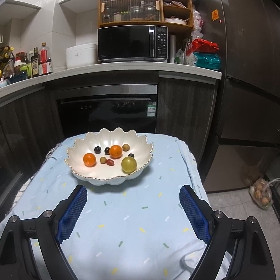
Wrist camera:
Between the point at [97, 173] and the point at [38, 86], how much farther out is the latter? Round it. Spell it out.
Five inches.
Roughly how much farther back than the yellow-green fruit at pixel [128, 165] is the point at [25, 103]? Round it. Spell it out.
Three inches.
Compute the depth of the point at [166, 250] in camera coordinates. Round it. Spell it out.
Eight inches.
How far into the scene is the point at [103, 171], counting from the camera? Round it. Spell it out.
Sixteen inches.
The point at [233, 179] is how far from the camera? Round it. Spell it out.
Thirty-one inches.
